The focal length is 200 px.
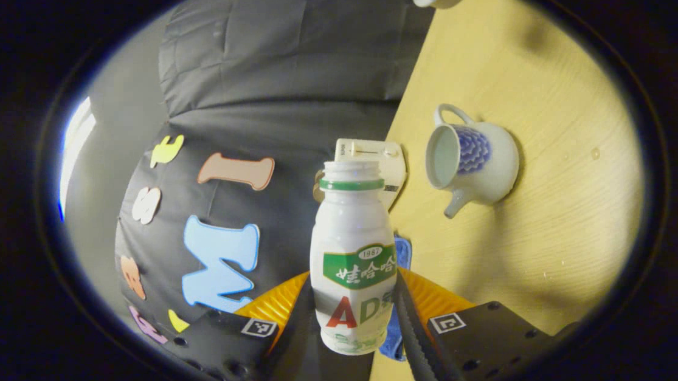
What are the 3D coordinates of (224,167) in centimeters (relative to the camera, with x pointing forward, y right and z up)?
(66.0, -44.6, 9.9)

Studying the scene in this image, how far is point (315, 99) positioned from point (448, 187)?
2.392 ft

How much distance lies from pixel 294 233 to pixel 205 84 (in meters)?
0.943

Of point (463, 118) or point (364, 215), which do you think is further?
point (463, 118)

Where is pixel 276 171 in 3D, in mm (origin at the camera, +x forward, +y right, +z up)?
(671, -221, 75)

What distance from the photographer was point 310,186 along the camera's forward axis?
2.138 feet

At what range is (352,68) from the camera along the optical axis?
597mm

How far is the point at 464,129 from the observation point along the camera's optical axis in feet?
0.470

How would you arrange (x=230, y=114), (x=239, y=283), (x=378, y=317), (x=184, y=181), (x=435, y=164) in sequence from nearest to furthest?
(x=378, y=317), (x=435, y=164), (x=239, y=283), (x=184, y=181), (x=230, y=114)

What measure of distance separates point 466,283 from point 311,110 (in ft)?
2.616

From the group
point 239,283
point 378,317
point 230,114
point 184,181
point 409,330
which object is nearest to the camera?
point 409,330

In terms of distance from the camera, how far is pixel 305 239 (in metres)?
0.553

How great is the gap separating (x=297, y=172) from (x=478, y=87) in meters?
0.606

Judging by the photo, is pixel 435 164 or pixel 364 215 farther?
pixel 435 164

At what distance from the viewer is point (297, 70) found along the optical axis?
0.623 meters

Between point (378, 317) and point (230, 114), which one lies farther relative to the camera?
point (230, 114)

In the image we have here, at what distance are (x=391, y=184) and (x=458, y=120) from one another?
20.7cm

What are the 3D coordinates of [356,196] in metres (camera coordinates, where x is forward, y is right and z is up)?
(0.101, 0.009, -0.004)

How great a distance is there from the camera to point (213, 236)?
51.5cm

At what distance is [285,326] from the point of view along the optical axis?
0.068 meters

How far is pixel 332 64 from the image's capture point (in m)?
0.590

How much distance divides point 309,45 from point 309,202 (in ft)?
2.195

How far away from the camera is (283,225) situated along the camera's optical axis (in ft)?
1.863
